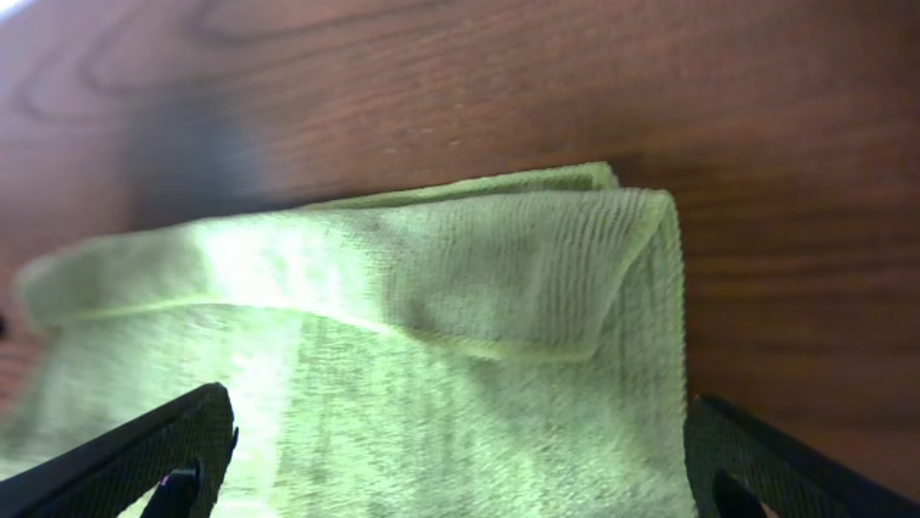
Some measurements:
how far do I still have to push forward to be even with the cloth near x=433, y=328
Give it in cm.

5.6 cm

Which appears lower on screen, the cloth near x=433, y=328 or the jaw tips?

the jaw tips

